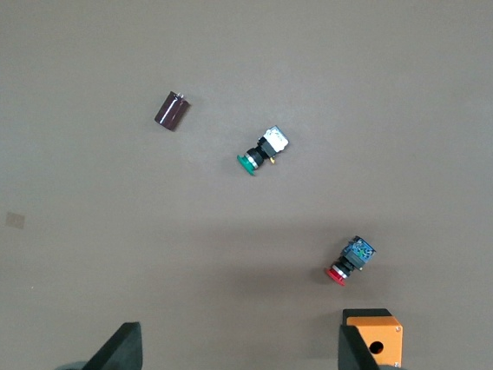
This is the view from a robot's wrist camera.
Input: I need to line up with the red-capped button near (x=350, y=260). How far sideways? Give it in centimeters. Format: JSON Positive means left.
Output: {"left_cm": -14.8}
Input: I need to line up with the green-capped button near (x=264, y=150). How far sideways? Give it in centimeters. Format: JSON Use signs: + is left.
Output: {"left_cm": -1.3}
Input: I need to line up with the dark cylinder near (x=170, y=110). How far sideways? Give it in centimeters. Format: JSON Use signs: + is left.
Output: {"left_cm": 12.8}
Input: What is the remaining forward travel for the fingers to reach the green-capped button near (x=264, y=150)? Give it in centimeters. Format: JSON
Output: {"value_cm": 35.9}
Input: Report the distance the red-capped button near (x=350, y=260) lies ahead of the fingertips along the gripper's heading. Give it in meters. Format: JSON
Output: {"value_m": 0.358}
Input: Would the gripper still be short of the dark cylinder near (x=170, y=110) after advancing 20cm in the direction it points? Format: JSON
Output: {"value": true}
